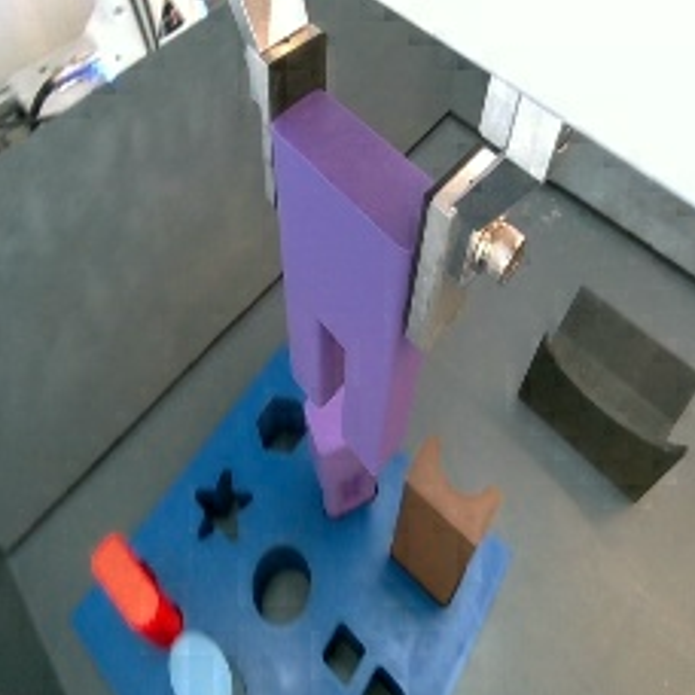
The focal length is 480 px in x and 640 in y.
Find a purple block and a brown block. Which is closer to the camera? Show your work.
Purple block: at (349, 205), depth ~ 13.2 cm
Brown block: at (440, 525), depth ~ 27.1 cm
Depths: 13.2 < 27.1
Closer: purple block
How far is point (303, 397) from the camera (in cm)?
41.2
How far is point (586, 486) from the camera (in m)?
0.422
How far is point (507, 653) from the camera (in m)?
0.366
